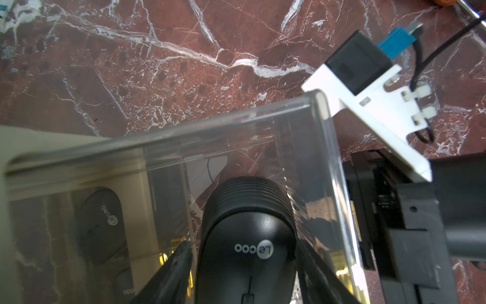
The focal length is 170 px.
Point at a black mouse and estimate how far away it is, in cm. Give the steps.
Pixel: (247, 252)
Endpoints: (201, 240), (295, 241)
Size in pixels = sqrt((295 - 201)^2 + (241 - 240)^2) = 94 px
True size ≈ 5.0 cm
Depth = focal length * true size / size in pixels = 170 * 5.0 / 94 = 9.0 cm
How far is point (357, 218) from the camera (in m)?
0.115
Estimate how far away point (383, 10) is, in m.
0.202
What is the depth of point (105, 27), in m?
0.214
